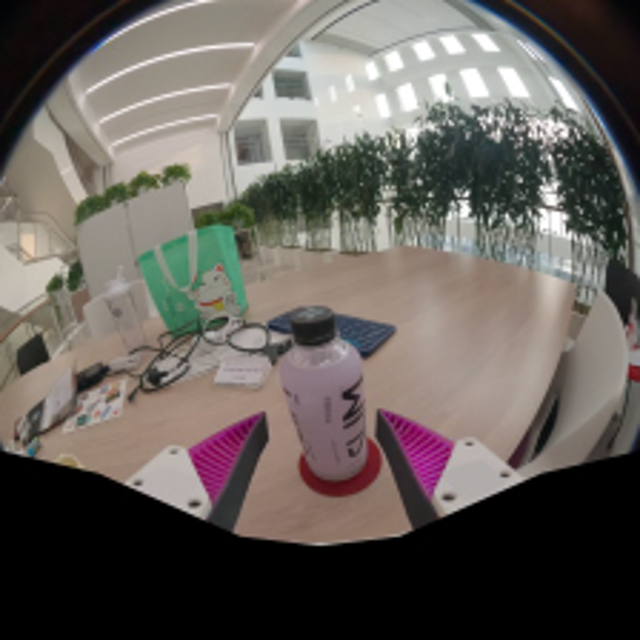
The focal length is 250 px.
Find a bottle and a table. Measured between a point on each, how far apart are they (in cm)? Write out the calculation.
Bottle: at (324, 401), depth ≈ 16.6 cm
Table: at (458, 315), depth ≈ 50.7 cm
Offset in the image plane ≈ 31.6 cm
Depth offset = 50.7 − 16.6 = 34.1 cm
Total distance = √(offset in the image plane² + depth offset²) = √(31.6² + 34.1²) = 46.5 cm
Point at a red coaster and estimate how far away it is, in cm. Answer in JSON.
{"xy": [344, 487], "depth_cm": 20.4}
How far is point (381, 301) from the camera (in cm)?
64.7
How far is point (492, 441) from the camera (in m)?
0.207
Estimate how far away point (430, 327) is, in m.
0.481
